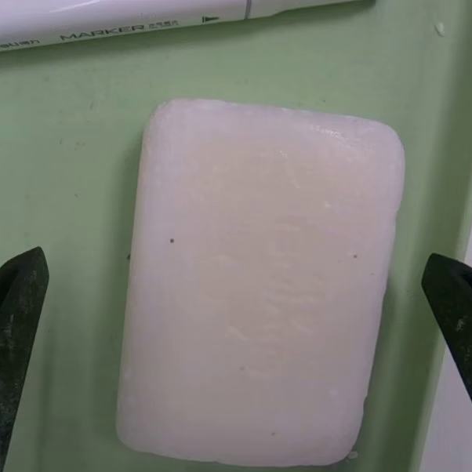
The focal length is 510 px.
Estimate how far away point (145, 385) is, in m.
0.12
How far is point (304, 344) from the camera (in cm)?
11.8
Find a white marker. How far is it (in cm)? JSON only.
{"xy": [11, 27], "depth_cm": 12.0}
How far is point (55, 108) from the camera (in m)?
0.14
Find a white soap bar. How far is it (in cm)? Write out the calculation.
Location: (259, 283)
Endpoints: (241, 464), (278, 108)
Size in pixels = sqrt((278 - 241)^2 + (464 - 108)^2) = 358 px
Physical size ≈ 8.4 cm
Depth = focal length * physical size / size in pixels = 510 * 8.4 / 358 = 12.0 cm
